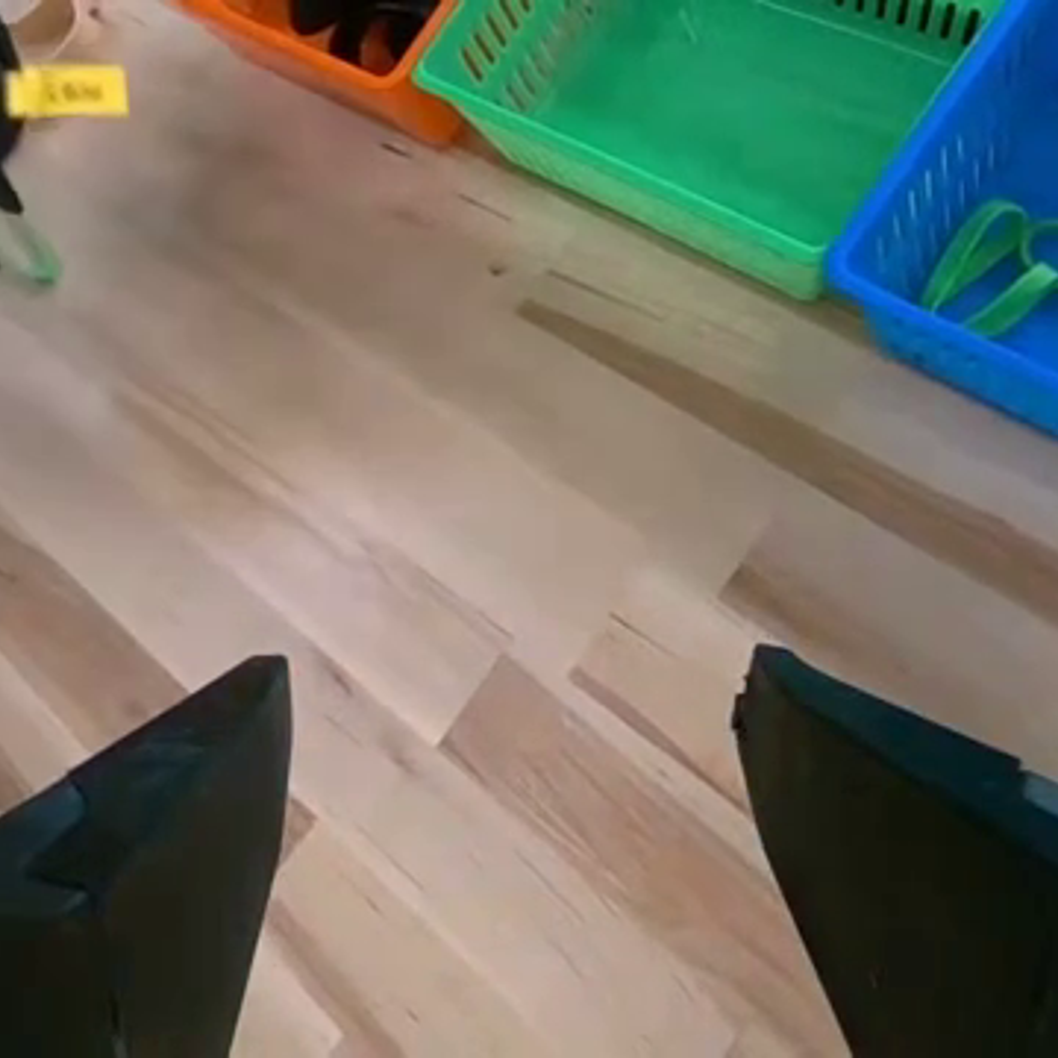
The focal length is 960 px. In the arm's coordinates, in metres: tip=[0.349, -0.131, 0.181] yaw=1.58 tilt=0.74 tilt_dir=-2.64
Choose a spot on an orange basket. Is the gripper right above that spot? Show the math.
Orange basket: pixel (277, 42)
Spot straight below the gripper: (731, 765)
Error right in the picture ~ -0.125 m
Error up in the picture ~ 0.240 m
Picture right, in the arm's axes = (cos(yaw), sin(yaw)) = (cos(1.58), sin(1.58)) = (-0.009, 1.000)
Picture up, in the arm's axes = (-sin(yaw), cos(yaw)) = (-1.000, -0.009)
Move = error right * picture right + error up * picture up = -0.125 * (-0.009, 1.000) + 0.240 * (-1.000, -0.009) = (-0.239, -0.127) m
Goal = tip + move = (0.349, -0.131) + (-0.239, -0.127) = (0.110, -0.258) m
Distance to move = sqrt((-0.239)**2 + (-0.127)**2) = 0.271 m
Lined up (within 0.02 m)? 0.271 >= 0.02, so no
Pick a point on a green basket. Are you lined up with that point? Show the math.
Green basket: pixel (715, 113)
Spot straight below the gripper: (731, 765)
Error right in the picture ~ 0.012 m
Error up in the picture ~ 0.213 m
Picture right, in the arm's axes = (cos(yaw), sin(yaw)) = (cos(1.58), sin(1.58)) = (-0.009, 1.000)
Picture up, in the arm's axes = (-sin(yaw), cos(yaw)) = (-1.000, -0.009)
Move = error right * picture right + error up * picture up = 0.012 * (-0.009, 1.000) + 0.213 * (-1.000, -0.009) = (-0.213, 0.010) m
Goal = tip + move = (0.349, -0.131) + (-0.213, 0.010) = (0.136, -0.121) m
Distance to move = sqrt((-0.213)**2 + 0.010**2) = 0.213 m
Lined up (within 0.02 m)? 0.213 >= 0.02, so no
